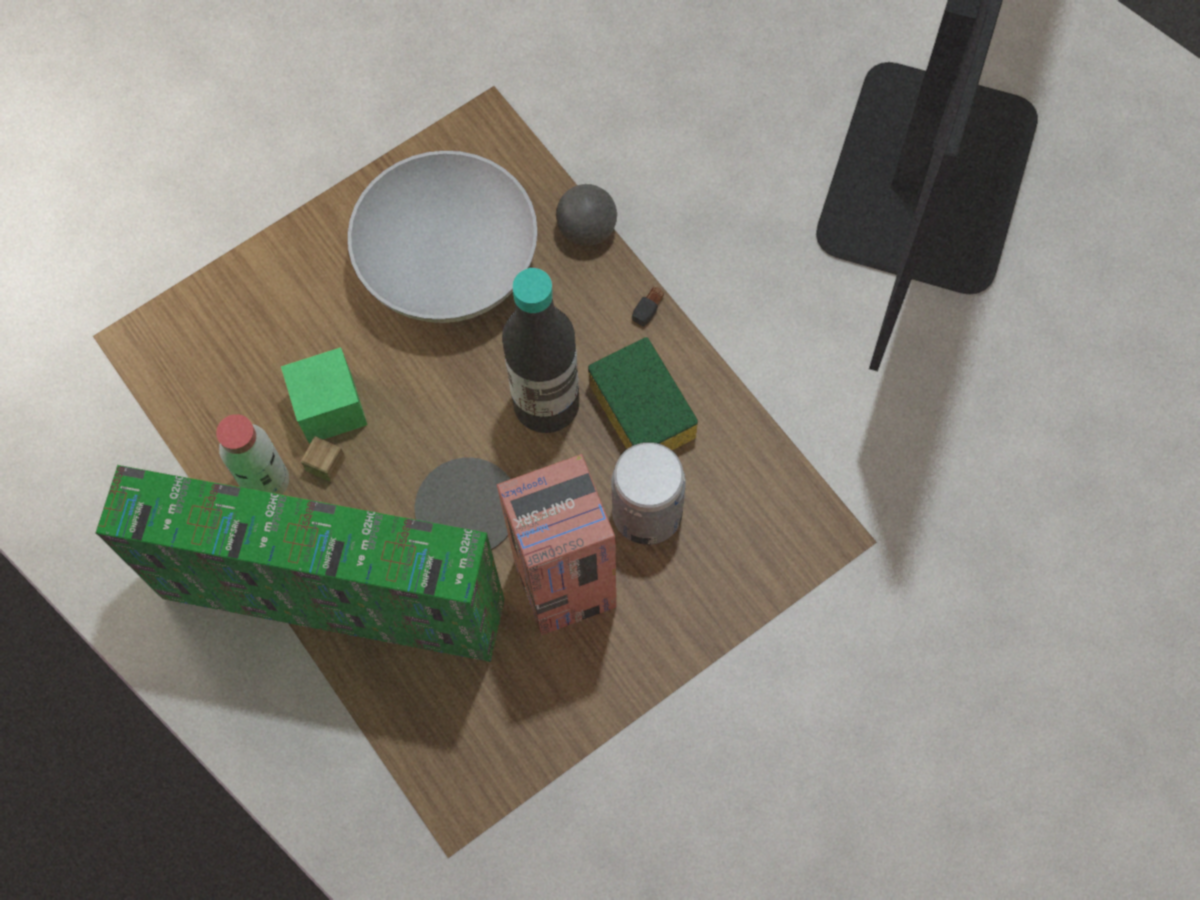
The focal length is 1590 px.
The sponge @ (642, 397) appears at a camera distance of 1.4 metres.
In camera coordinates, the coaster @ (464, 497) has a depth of 1.4 metres.
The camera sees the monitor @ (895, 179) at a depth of 1.5 metres.
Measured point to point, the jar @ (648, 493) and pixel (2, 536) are 0.6 metres apart.
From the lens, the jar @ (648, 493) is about 1.3 metres away.
